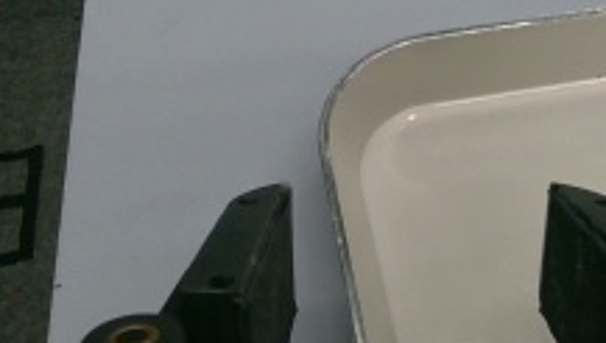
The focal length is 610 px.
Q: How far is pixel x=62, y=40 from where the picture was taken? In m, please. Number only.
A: 1.105
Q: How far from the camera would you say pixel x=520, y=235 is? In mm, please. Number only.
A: 134
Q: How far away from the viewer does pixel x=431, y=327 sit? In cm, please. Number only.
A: 12.4
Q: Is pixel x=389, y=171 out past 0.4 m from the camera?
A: No.
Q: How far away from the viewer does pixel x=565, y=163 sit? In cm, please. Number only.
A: 14.4
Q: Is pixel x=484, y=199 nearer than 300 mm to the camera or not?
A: Yes.
